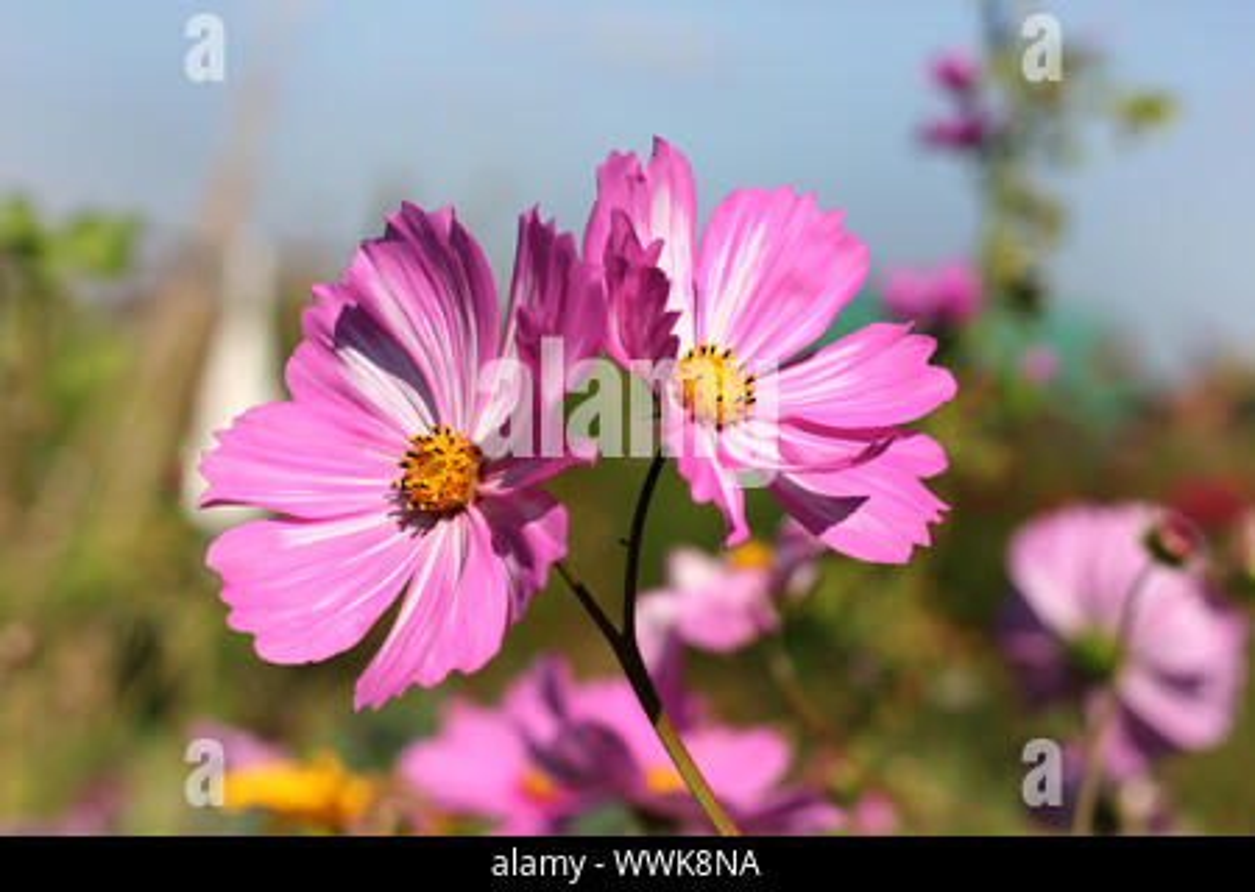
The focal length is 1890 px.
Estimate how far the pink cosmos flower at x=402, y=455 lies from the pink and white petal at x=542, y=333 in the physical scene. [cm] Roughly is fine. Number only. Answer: 4
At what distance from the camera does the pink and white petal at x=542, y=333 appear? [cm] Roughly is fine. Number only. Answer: 31
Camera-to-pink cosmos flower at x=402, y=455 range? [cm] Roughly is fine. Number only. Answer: 34
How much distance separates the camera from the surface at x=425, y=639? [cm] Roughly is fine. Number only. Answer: 31
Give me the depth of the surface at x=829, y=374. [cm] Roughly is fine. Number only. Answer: 34
